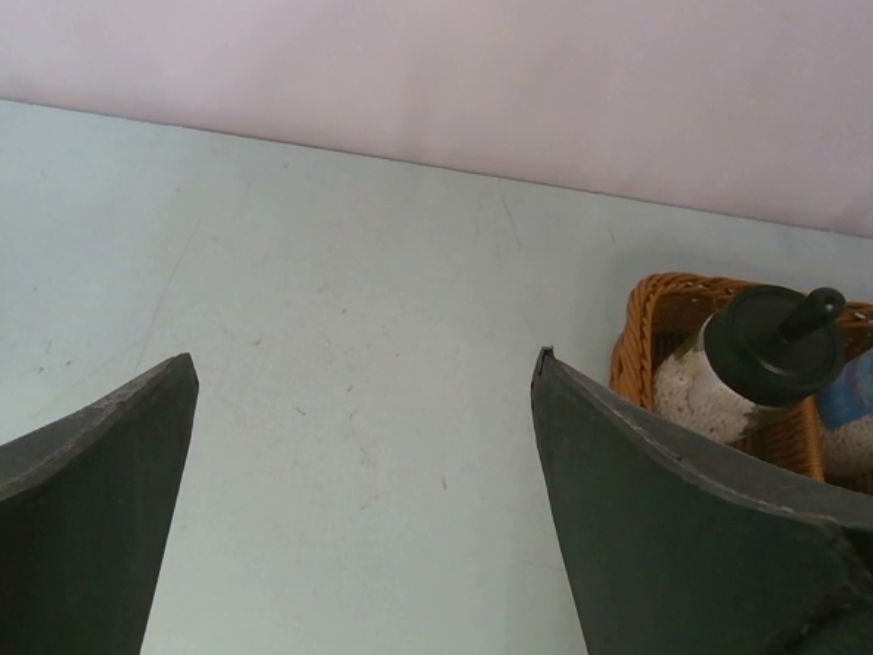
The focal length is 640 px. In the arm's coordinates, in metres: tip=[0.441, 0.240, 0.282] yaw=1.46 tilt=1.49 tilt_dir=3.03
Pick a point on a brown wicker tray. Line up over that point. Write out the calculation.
Brown wicker tray: pixel (673, 300)
Going straight down, the gripper lands at: (363, 586)
Gap right in the picture ≈ 0.206 m
Gap up in the picture ≈ 0.166 m
Picture right, in the arm's axes = (cos(yaw), sin(yaw)) = (cos(1.46), sin(1.46)) = (0.111, 0.994)
Picture up, in the arm's axes = (-sin(yaw), cos(yaw)) = (-0.994, 0.111)
Move = gap right × picture right + gap up × picture up = 0.206 × (0.111, 0.994) + 0.166 × (-0.994, 0.111) = (-0.142, 0.223) m
Target = tip + move = (0.441, 0.240) + (-0.142, 0.223) = (0.299, 0.463) m
Length of the move = √((-0.142)² + 0.223²) = 0.264 m
Lined up before moving (within 0.02 m)? 0.264 ≥ 0.02, so no
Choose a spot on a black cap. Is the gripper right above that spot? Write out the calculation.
Black cap: pixel (773, 338)
Going straight down, the gripper lands at: (363, 586)
Gap right in the picture ≈ 0.212 m
Gap up in the picture ≈ 0.096 m
Picture right, in the arm's axes = (cos(yaw), sin(yaw)) = (cos(1.46), sin(1.46)) = (0.111, 0.994)
Picture up, in the arm's axes = (-sin(yaw), cos(yaw)) = (-0.994, 0.111)
Move = gap right × picture right + gap up × picture up = 0.212 × (0.111, 0.994) + 0.096 × (-0.994, 0.111) = (-0.072, 0.221) m
Target = tip + move = (0.441, 0.240) + (-0.072, 0.221) = (0.369, 0.461) m
Length of the move = √((-0.072)² + 0.221²) = 0.232 m
Lined up (within 0.02 m)? 0.232 ≥ 0.02, so no
